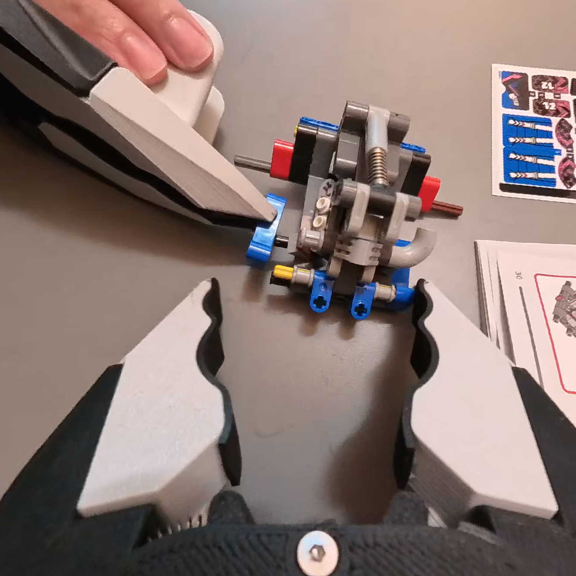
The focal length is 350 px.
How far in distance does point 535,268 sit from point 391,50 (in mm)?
138

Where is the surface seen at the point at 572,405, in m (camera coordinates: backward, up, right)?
(-0.112, -0.042, 0.101)

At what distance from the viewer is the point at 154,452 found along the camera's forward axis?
0.222ft

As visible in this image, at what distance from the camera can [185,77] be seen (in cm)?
13.2

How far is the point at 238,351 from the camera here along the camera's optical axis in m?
0.147

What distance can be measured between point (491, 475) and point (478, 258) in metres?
0.113

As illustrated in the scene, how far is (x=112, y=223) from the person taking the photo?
171 mm

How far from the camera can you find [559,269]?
14.3 cm

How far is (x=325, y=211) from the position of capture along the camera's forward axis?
0.410ft

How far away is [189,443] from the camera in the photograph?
0.226ft

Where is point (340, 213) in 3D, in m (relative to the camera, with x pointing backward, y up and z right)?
(-0.119, 0.024, 0.019)

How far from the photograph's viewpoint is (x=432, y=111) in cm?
17.8

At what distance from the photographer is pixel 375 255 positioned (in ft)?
0.388

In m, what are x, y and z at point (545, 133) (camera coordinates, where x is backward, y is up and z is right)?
(-0.169, 0.076, 0.130)
